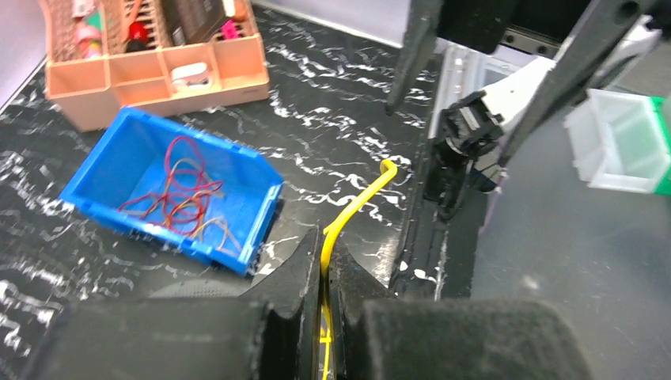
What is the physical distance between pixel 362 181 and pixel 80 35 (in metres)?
0.563

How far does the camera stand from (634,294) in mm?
569

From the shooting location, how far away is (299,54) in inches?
27.22

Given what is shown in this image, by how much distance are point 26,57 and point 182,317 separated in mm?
819

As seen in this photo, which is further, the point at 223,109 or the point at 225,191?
the point at 223,109

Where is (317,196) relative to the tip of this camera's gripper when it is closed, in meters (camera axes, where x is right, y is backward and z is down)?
(-0.017, -0.425, -0.012)

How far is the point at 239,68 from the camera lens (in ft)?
2.058

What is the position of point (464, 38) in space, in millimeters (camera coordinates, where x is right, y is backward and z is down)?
(88, -222, -101)

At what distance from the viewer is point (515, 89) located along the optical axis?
18.70 inches

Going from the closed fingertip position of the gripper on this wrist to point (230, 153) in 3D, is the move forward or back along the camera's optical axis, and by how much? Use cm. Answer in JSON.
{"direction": "forward", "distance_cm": 32.7}

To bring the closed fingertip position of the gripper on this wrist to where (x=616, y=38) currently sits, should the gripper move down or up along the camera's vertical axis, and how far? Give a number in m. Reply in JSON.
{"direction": "up", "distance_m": 0.087}

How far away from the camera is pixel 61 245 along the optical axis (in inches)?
19.63

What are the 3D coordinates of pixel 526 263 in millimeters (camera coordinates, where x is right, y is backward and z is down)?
(331, -570, 117)

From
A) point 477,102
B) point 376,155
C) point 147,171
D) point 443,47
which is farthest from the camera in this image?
point 443,47

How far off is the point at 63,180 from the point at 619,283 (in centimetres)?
93.2

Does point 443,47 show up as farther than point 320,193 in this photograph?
Yes

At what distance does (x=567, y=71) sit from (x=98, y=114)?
0.630m

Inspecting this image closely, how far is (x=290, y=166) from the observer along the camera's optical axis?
59.1cm

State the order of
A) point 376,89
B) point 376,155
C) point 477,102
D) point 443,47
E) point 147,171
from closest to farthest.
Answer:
point 477,102 → point 147,171 → point 376,155 → point 376,89 → point 443,47

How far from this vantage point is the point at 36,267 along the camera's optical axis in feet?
1.586

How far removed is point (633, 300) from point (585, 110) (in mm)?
348

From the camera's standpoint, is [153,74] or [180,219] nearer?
[180,219]

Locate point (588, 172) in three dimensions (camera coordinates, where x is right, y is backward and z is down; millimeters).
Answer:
(477, -623, -38)

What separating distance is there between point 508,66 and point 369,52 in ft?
1.013

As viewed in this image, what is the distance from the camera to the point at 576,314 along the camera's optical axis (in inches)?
21.46

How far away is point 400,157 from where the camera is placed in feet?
2.043

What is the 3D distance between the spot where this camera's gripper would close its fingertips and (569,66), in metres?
0.139
